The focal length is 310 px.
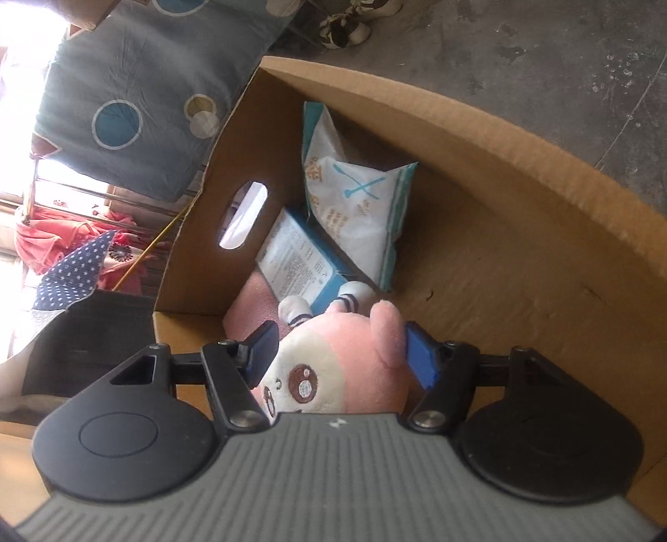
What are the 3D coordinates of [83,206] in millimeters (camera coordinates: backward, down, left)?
(-1141, -257, 1265)

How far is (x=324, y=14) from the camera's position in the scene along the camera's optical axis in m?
0.97

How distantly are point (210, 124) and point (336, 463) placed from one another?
130.2 centimetres

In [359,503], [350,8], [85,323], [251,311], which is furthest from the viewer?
[350,8]

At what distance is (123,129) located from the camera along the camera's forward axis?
3.015ft

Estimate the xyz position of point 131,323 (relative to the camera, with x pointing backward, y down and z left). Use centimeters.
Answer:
(-78.2, 19.9, 63.1)

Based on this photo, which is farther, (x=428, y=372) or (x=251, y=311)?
(x=251, y=311)

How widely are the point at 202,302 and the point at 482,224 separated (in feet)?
0.89

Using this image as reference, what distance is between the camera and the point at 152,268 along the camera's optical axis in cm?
147.9

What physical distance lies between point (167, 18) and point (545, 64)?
1151mm

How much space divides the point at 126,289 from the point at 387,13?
1.71 metres

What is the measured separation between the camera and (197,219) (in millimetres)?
249

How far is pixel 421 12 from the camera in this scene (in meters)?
0.79

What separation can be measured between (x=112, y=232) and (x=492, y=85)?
3.811ft

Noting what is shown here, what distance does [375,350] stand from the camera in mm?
117

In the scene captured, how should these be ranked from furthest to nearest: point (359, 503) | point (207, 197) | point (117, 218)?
1. point (117, 218)
2. point (207, 197)
3. point (359, 503)

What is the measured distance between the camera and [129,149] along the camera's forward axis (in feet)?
3.24

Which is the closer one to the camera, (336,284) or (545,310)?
(545,310)

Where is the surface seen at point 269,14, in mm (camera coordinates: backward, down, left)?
(-854, -881, 253)

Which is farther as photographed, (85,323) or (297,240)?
(85,323)

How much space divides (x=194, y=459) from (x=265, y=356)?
0.07 m

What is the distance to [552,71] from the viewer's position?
1.636 ft

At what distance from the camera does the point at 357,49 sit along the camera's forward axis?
3.210 feet
